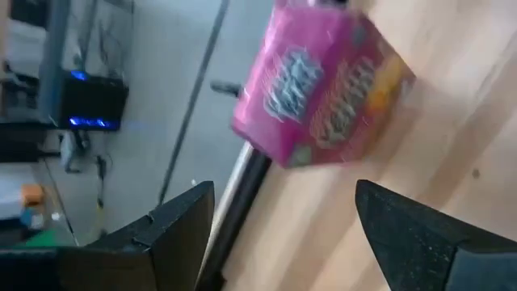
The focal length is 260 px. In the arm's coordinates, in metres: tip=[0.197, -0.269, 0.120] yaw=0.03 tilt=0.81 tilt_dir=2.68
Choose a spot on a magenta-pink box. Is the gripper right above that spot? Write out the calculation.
Magenta-pink box: at (324, 89)
Going straight down, the gripper lands at: (389, 168)
Gap right in the image: about 0.008 m (measured in the arm's xy plane; from this camera angle, the point appears left of the landing spot)
Gap up in the image: about 0.043 m
Image right, in the arm's axes = (cos(yaw), sin(yaw)) = (cos(0.03), sin(0.03)) = (1.000, 0.030)
Image up, in the arm's axes = (-sin(yaw), cos(yaw)) = (-0.030, 1.000)
Move = gap right * image right + gap up * image up = 0.008 * (1.000, 0.030) + 0.043 * (-0.030, 1.000) = (0.007, 0.043) m
Goal = tip + move = (0.197, -0.269) + (0.007, 0.043) = (0.204, -0.226) m
Distance to move = sqrt(0.007^2 + 0.043^2) = 0.044 m
Lined up (within 0.02 m)? 0.044 >= 0.02, so no
